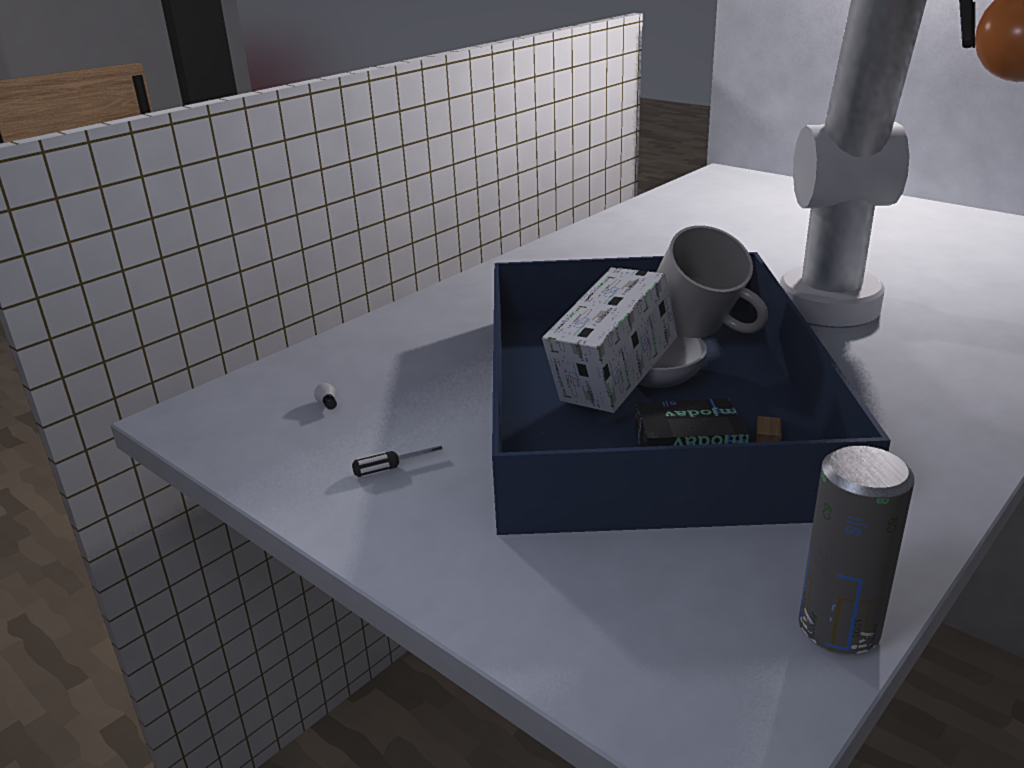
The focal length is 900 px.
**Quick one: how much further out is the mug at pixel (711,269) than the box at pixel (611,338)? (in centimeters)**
My estimate is 15.0 cm.

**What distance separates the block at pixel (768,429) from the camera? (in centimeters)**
I'd say 80.5 cm.

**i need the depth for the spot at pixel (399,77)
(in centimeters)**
125.4 cm.

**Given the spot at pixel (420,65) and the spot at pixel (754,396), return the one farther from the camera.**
The spot at pixel (420,65) is further away.

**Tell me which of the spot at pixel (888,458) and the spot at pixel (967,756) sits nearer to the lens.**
The spot at pixel (888,458).

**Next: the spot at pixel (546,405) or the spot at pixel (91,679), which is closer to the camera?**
The spot at pixel (546,405).

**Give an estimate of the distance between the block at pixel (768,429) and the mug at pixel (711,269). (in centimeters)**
About 21.4 cm, straight-line.

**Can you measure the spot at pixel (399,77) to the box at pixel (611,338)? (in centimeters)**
Around 64.8 cm, point to point.

